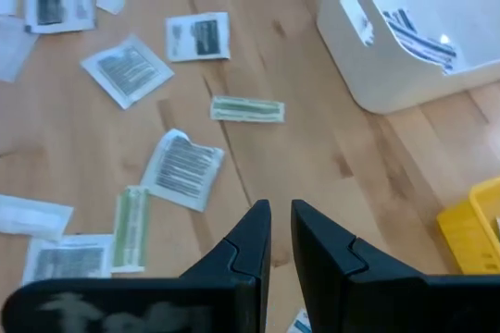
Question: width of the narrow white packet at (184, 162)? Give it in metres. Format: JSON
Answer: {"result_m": 0.051}

